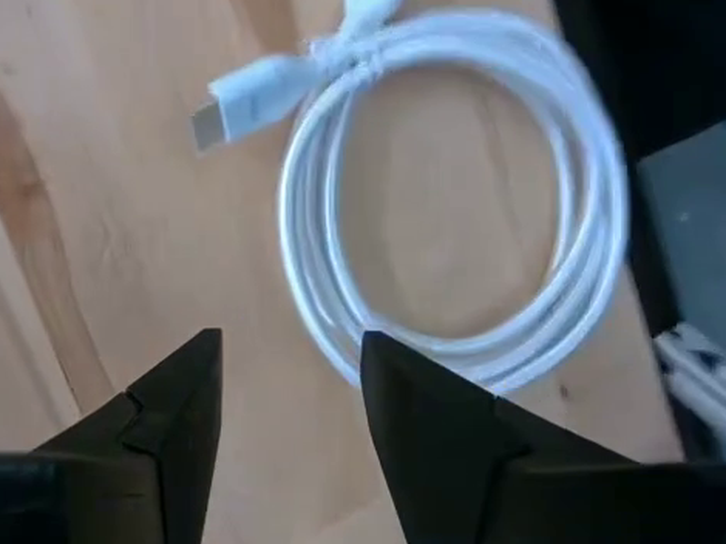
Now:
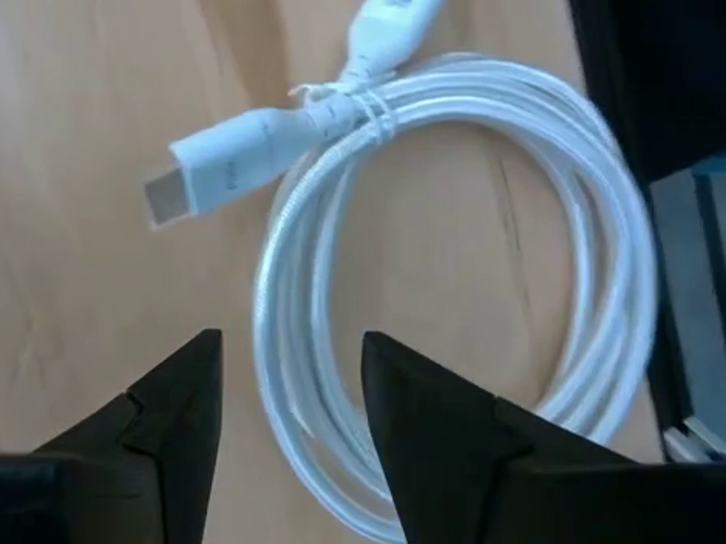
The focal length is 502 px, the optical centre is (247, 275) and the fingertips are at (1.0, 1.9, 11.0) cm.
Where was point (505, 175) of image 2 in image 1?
[488, 106]
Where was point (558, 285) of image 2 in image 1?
[545, 199]
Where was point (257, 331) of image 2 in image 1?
[283, 243]
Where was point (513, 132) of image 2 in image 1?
[489, 68]
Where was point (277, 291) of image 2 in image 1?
[295, 208]
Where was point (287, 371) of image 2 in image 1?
[311, 277]
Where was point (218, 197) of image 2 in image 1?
[245, 126]
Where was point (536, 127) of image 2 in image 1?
[509, 64]
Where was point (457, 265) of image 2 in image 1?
[449, 184]
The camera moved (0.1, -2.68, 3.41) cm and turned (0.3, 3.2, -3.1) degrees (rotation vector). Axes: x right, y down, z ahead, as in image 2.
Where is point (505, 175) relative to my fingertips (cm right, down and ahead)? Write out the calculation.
In image 1: (488, 106)
Lens distortion: small
Corrected for the turn = (488, 106) rotated by (-0.3, -3.2, 3.1) degrees = (462, 125)
Disparity in y = 125 - 175 = -50 px
Pixels from centre = 125 - 275 = -150 px
Depth = (focal length · move down - pixels from centre · move ahead) / disparity = (502 · (-2.68) - (-150) · 3.41) / (-50) = (-1345.36 - (-511.5)) / (-50) = -833.86 / (-50) = 16.7 cm
Right of the camera = (x - centre x) · depth / focal length = (505 - 247) · 16.7 / 502 = 8.6 cm
Down from the camera = (y - centre y) · depth / focal length = (175 - 275) · 16.7 / 502 = -3.3 cm
Offset = (right, down, depth) - fingertips = (8.6, -3.3, 16.7) - (1.0, 1.9, 11.0) = (7.6, -5.2, 5.7) cm
Would the fingertips close on that exact spot? no
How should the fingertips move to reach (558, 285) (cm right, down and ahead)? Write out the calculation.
In image 1: (545, 199)
Lens distortion: small
Corrected for the turn = (545, 199) rotated by (-0.3, -3.2, 3.1) degrees = (512, 219)
Disparity in y = 219 - 285 = -66 px
Pixels from centre = 219 - 275 = -56 px
Depth = (focal length · move down - pixels from centre · move ahead) / disparity = (502 · (-2.68) - (-56) · 3.41) / (-66) = (-1345.36 - (-190.96)) / (-66) = -1154.4 / (-66) = 17.5 cm
Right of the camera = (x - centre x) · depth / focal length = (558 - 247) · 17.5 / 502 = 10.8 cm
Down from the camera = (y - centre y) · depth / focal length = (285 - 275) · 17.5 / 502 = 0.3 cm
Offset = (right, down, depth) - fingertips = (10.8, 0.3, 17.5) - (1.0, 1.9, 11.0) = (9.8, -1.6, 6.5) cm
Would the fingertips close on that exact spot? no
